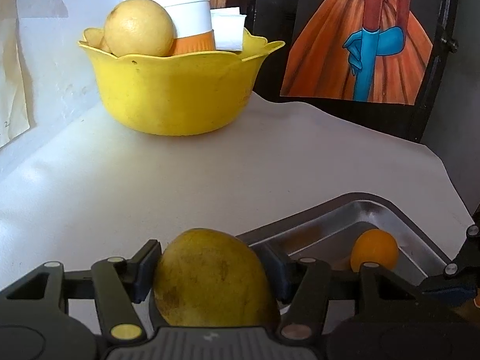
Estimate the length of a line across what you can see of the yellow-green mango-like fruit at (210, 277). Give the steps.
Physical size ≈ 4.8 cm
Opposite edges: (154, 277), (267, 277)
Size in pixels = 267 − 154 = 113 px
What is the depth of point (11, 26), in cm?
18.4
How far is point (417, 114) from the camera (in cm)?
87.3
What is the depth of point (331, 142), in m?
0.323
